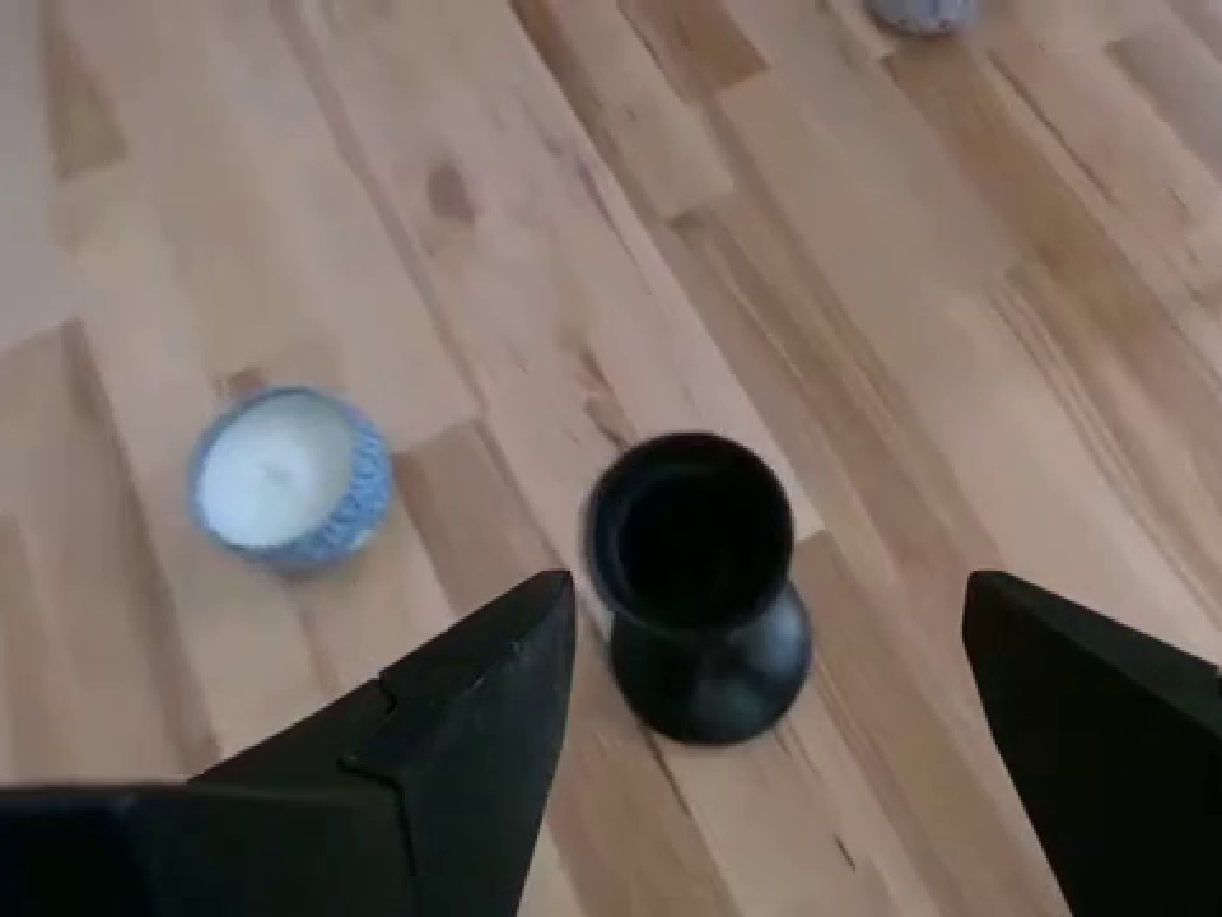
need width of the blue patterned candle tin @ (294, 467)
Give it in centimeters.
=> Around 6.6 centimeters.
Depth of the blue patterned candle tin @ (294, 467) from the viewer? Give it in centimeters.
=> Around 27.8 centimeters.
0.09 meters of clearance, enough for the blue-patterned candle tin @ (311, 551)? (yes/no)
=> Yes.
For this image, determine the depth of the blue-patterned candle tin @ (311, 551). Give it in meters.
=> Around 0.274 meters.
